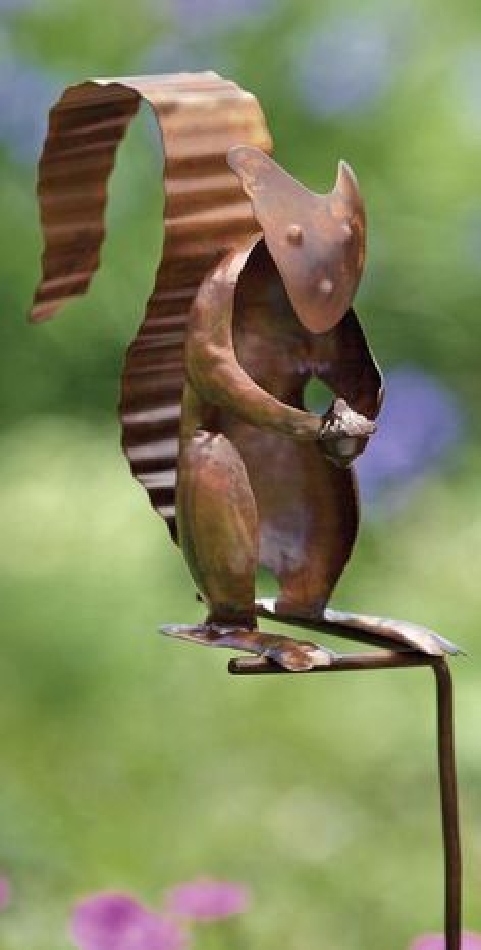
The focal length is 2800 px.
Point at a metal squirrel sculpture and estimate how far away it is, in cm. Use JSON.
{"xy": [233, 355], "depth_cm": 103.6}
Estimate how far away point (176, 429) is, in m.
1.078
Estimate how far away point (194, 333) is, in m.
1.040
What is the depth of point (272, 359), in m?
1.061
